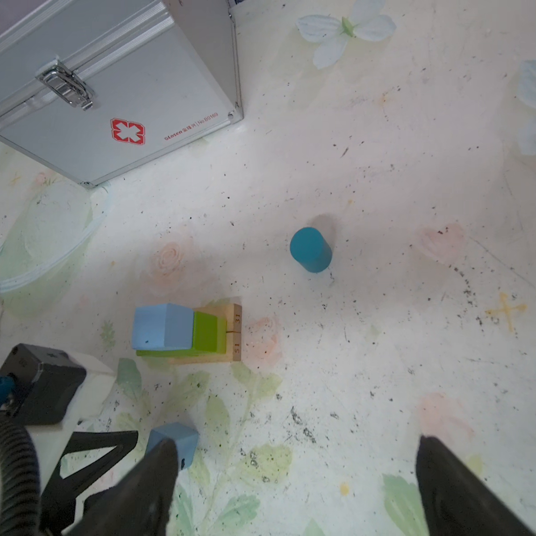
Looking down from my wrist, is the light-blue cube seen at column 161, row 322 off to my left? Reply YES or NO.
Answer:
YES
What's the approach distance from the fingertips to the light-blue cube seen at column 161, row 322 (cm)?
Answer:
11.8 cm
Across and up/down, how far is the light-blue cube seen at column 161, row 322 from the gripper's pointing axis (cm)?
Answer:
9.4 cm to the left; 3.1 cm down
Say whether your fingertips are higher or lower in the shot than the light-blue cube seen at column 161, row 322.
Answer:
lower
